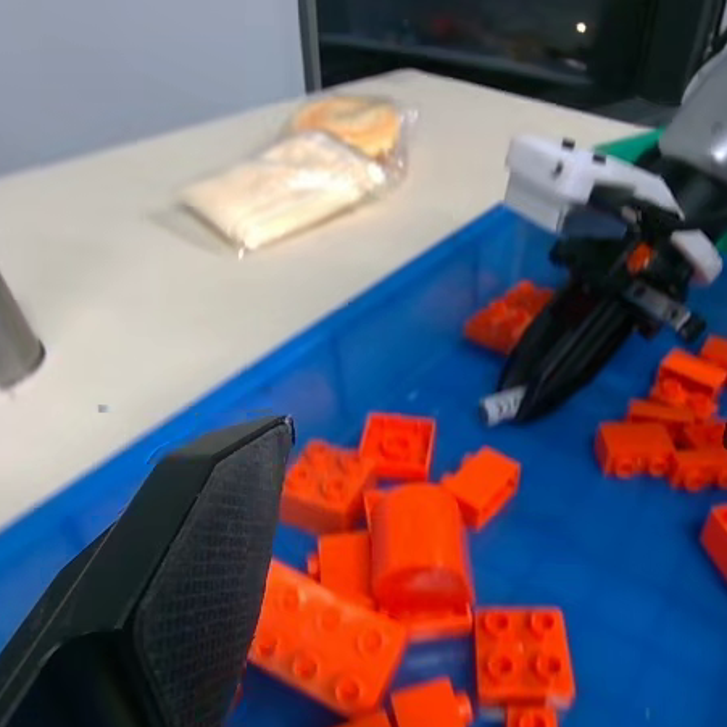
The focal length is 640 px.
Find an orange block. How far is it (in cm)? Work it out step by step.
Location: (318, 643)
Edge pixels: (297, 688), (342, 600)
Size in pixels = √((342 - 297)² + (688 - 600)²) = 99 px
Physical size ≈ 2.8 cm
Distance from the camera = focal length · physical size / size in pixels = 640 · 2.8 / 99 = 18.1 cm
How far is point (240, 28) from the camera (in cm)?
81.2
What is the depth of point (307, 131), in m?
0.512
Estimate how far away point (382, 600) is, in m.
0.203
